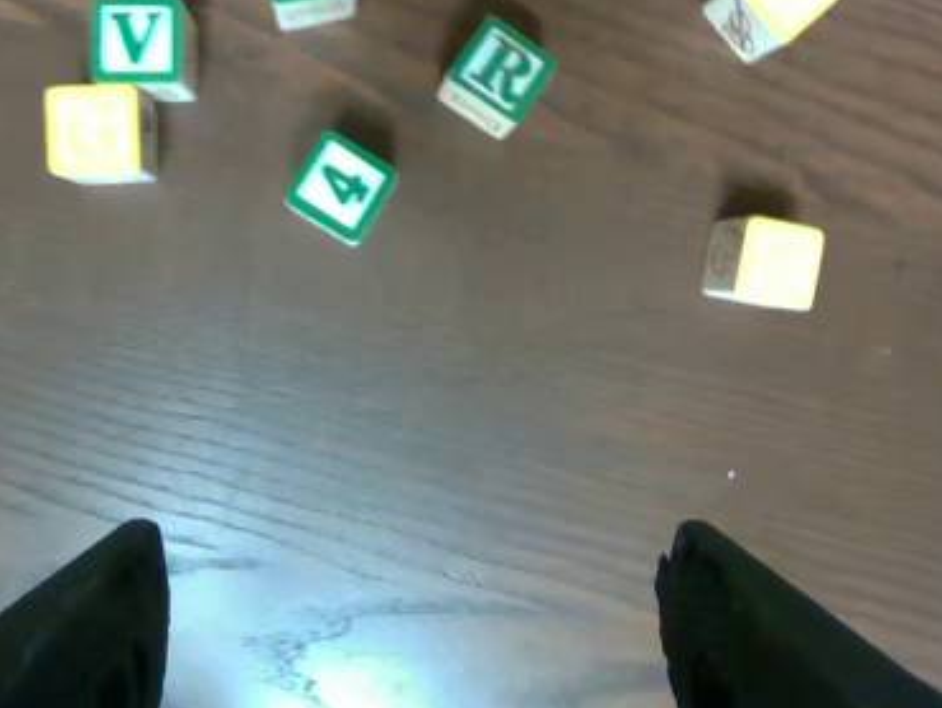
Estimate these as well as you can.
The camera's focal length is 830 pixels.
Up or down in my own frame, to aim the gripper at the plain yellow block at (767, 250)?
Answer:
The gripper should go down.
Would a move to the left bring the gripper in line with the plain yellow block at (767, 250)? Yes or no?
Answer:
No
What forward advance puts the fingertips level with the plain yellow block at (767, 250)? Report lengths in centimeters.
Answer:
That'd be 20.2 centimeters.
